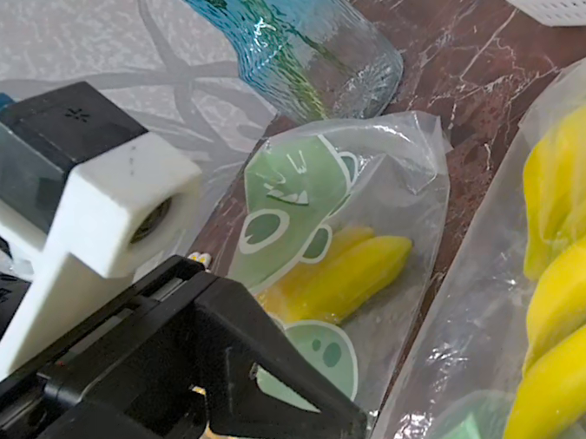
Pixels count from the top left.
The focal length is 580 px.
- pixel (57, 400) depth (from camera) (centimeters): 22.0
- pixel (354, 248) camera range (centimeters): 40.8
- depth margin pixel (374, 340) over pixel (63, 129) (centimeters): 19.8
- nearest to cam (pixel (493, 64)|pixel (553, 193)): pixel (553, 193)
